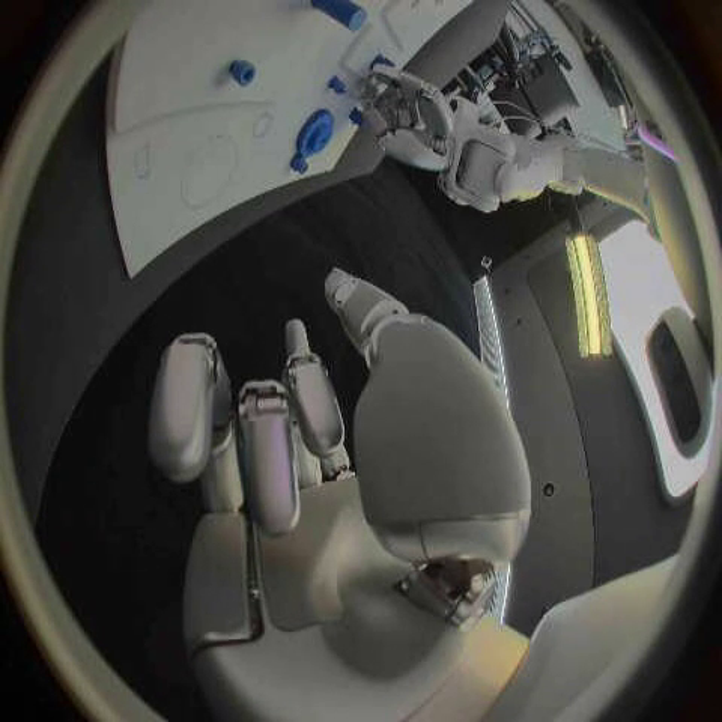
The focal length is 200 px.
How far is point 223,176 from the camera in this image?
0.142m

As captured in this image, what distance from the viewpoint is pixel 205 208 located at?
15.1cm

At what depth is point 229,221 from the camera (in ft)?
0.715

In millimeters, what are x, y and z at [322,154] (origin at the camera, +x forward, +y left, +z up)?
(276, 56, 281)

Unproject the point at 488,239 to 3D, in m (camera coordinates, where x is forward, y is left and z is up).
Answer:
(2.393, -1.927, 1.405)

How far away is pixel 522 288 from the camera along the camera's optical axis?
6.304 feet

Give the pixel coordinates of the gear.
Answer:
[312,134]

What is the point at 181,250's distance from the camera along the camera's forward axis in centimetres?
16.4

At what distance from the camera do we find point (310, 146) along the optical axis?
20.6cm

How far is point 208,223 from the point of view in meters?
0.181

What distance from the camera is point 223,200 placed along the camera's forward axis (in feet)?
0.552

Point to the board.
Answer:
(179, 91)
